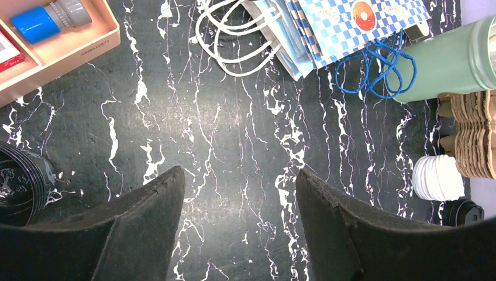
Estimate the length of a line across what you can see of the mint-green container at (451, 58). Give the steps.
Real size ~ 9.3 cm
Edges: (441, 34), (450, 91)
Size in the image = sqrt((450 - 441)**2 + (91 - 34)**2) = 58 px
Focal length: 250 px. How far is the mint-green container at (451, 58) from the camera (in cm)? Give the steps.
Depth = focal length * real size / size in the image = 250 * 9.3 / 58 = 40.1 cm
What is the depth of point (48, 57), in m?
0.267
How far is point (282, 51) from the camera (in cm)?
36.7
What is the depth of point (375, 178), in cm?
47.2
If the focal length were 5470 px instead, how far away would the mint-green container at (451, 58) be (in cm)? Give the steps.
Depth = focal length * real size / size in the image = 5470 * 9.3 / 58 = 877.1 cm
